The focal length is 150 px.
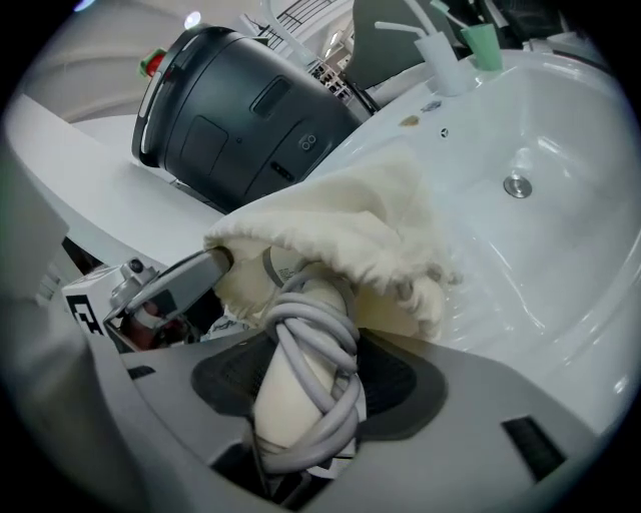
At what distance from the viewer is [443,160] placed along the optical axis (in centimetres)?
16.0

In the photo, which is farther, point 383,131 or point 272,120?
point 272,120

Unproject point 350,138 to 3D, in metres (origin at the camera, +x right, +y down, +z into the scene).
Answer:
(0.067, -0.246, 0.274)

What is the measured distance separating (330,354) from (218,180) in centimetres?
56.4

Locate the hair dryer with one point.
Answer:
[286, 387]

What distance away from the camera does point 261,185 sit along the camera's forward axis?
1.479ft

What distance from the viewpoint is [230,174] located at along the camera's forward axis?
1.339 feet

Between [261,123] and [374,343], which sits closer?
[374,343]

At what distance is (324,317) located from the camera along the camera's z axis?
7.8 cm

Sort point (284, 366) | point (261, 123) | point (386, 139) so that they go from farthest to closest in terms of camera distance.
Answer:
1. point (261, 123)
2. point (386, 139)
3. point (284, 366)

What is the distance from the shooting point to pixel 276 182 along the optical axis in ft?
1.48

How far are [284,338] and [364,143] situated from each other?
1.101 feet

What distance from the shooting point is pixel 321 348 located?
7.0cm

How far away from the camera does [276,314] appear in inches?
3.21

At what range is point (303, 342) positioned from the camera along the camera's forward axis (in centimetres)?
7.5

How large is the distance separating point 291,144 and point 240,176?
188mm

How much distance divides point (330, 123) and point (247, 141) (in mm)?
240

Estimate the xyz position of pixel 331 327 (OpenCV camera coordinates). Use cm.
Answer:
(0.7, 4.0, 7.7)

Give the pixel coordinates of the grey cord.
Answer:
(326, 336)
